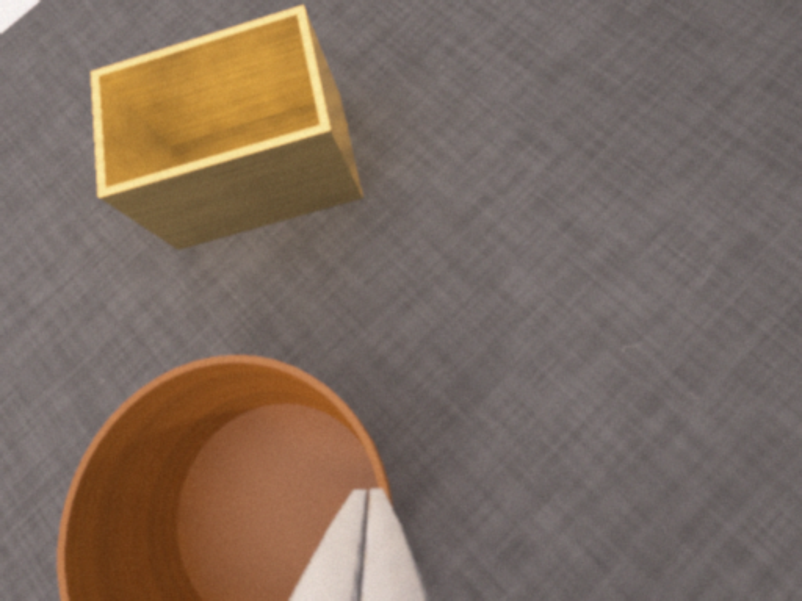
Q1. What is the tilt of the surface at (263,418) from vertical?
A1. Around 90°.

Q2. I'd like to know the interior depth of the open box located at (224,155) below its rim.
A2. Around 0.05 m.

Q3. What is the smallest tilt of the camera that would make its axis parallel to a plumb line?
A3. Around 18°.

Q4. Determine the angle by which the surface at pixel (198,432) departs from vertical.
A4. Around 13°.

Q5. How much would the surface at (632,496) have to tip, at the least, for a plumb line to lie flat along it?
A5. Around 90°.

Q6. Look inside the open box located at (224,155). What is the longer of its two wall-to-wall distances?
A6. Around 0.09 m.

